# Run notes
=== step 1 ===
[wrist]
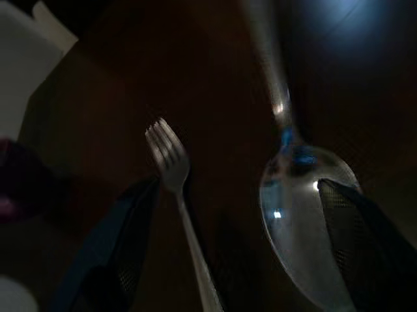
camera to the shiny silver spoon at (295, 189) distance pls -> ~12.6 cm
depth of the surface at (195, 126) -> ~19.4 cm
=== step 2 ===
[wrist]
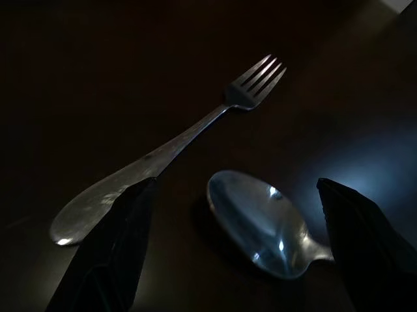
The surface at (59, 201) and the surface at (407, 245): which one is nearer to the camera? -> the surface at (407, 245)
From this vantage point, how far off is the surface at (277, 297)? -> ~12.9 cm
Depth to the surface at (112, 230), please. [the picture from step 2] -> ~7.2 cm
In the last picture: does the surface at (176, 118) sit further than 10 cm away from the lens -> yes
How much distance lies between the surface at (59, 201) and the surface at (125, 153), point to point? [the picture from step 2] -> ~4.2 cm
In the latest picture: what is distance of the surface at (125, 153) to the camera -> ~14.7 cm
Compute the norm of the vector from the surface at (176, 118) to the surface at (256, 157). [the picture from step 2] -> ~6.1 cm
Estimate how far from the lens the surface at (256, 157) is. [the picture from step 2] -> ~18.4 cm
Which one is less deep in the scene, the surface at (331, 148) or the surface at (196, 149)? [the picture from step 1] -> the surface at (331, 148)
